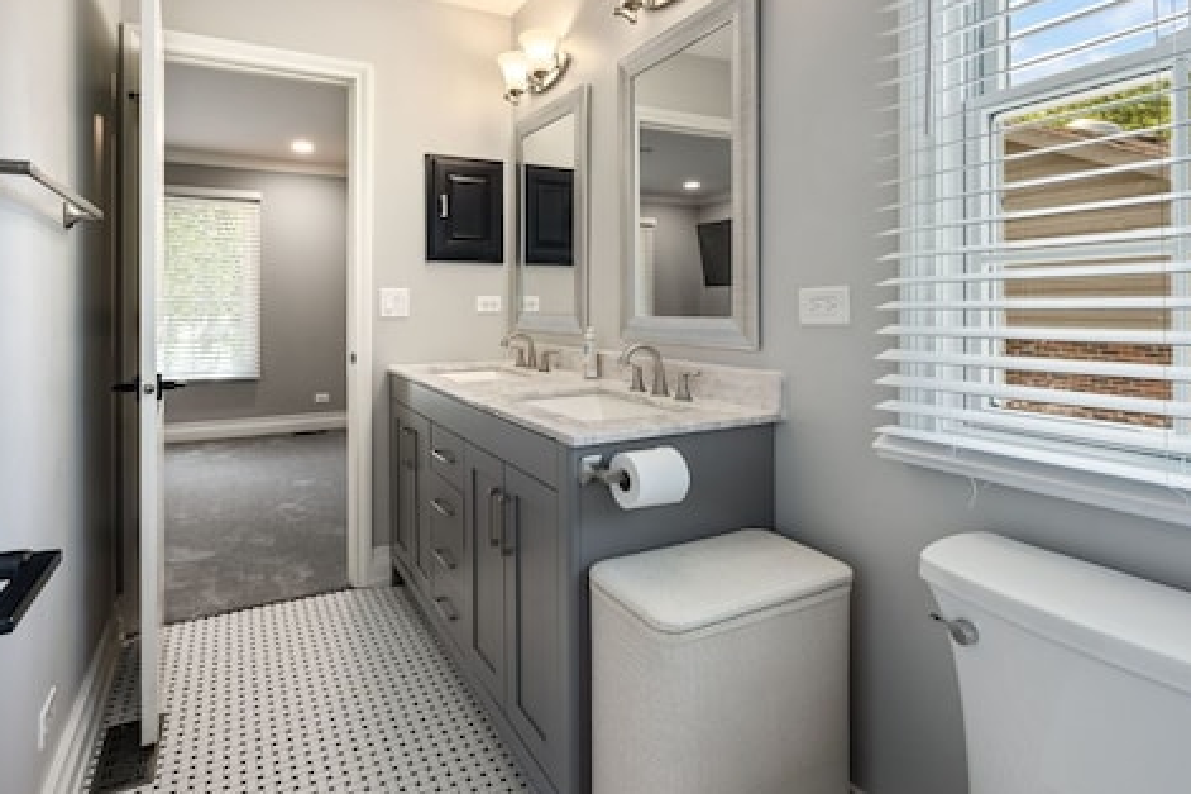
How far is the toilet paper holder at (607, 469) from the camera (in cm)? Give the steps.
Endpoints: (578, 473), (630, 474)
True span ≈ 10.9 cm
Span in the image = √((630 - 578)² + (474 - 473)²) = 52 px
Focal length ≈ 650 px
Depth = focal length × true span / span in the image = 650 × 10.9 / 52 = 136.2 cm
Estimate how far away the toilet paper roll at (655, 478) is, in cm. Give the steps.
Endpoints: (608, 480), (691, 480)
True span ≈ 16.3 cm
Span in the image = 691 - 608 = 83 px
Depth = focal length × true span / span in the image = 650 × 16.3 / 83 = 127.7 cm
